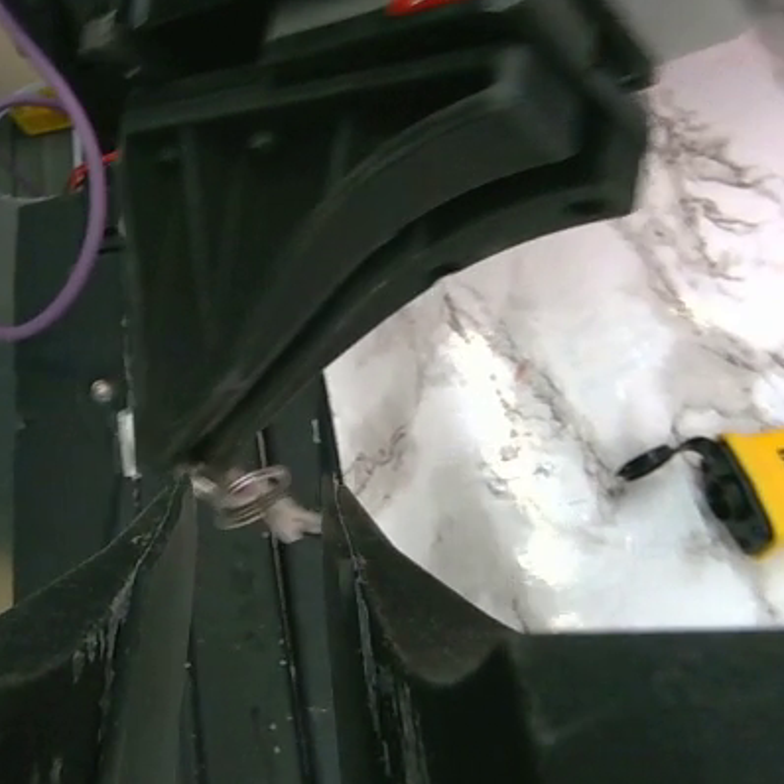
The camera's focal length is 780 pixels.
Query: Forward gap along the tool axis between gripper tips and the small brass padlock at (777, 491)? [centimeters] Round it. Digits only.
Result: 8
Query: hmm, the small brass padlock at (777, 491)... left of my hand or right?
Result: right
